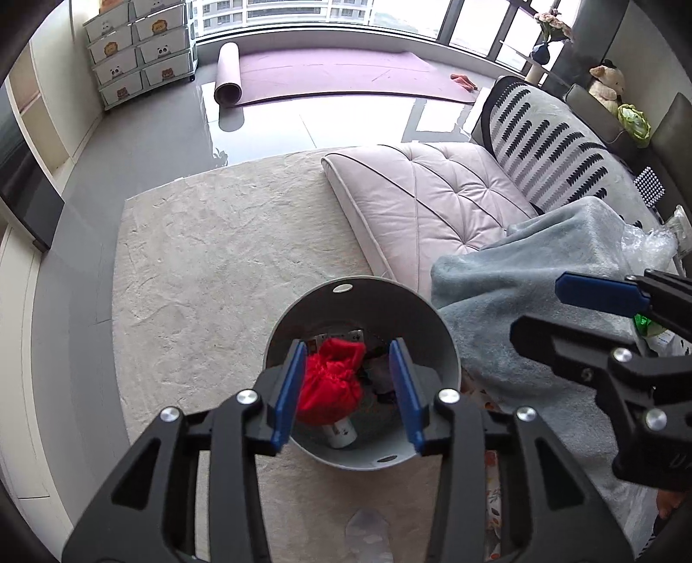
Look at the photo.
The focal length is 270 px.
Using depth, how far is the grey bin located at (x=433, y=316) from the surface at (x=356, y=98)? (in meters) about 1.172 meters
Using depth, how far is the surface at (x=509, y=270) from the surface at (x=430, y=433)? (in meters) about 0.372 meters
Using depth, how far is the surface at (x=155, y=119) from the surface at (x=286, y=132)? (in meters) about 0.768 meters
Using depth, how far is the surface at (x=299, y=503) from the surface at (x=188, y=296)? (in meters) about 0.527 meters
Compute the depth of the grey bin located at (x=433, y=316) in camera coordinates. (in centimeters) about 31.1 centimeters
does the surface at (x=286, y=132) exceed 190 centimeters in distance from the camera nope
